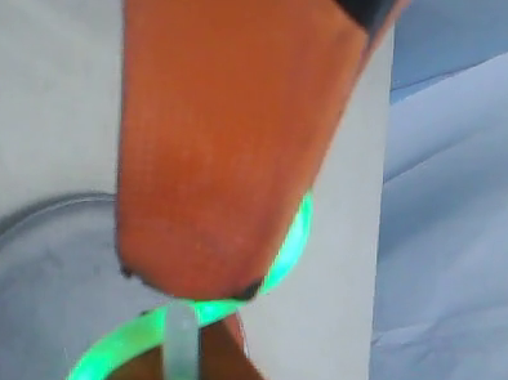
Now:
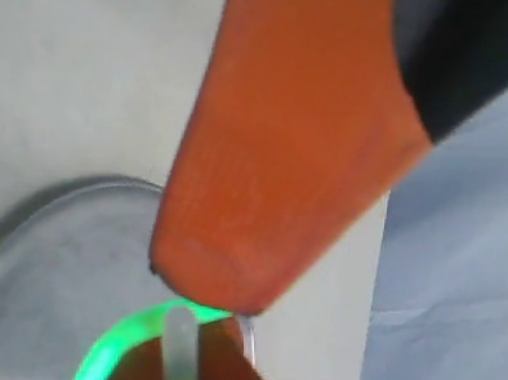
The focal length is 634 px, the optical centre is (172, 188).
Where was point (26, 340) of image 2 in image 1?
[8, 356]
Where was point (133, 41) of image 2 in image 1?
[103, 63]
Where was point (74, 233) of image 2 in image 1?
[52, 248]
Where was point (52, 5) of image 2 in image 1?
[19, 31]
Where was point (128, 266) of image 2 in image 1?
[110, 279]
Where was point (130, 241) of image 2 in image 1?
[111, 255]
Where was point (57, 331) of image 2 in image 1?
[40, 346]
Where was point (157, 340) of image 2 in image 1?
on the gripper
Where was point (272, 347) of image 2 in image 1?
[267, 359]
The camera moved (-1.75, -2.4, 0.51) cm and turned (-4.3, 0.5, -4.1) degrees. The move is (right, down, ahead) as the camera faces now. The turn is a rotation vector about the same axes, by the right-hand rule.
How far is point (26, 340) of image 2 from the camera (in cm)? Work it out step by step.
In image 1: (8, 356)
Lens distortion: small
Corrected for the turn = (8, 356) rotated by (4.3, -0.5, 4.1) degrees = (-5, 294)
Shift in y = 294 - 340 = -46 px
Pixels from centre = 294 - 188 = 106 px
Depth = (focal length · move down - pixels from centre · move ahead) / shift = (634 · (-2.4) - 106 · 0.51) / (-46) = (-1521.6 - 54.06) / (-46) = -1575.66 / (-46) = 34.3 cm
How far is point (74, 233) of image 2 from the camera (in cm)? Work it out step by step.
In image 1: (52, 248)
Lens distortion: small
Corrected for the turn = (52, 248) rotated by (4.3, -0.5, 4.1) degrees = (44, 191)
Shift in y = 191 - 233 = -42 px
Pixels from centre = 191 - 188 = 3 px
Depth = (focal length · move down - pixels from centre · move ahead) / shift = (634 · (-2.4) - 3 · 0.51) / (-42) = (-1521.6 - 1.53) / (-42) = -1523.13 / (-42) = 36.3 cm
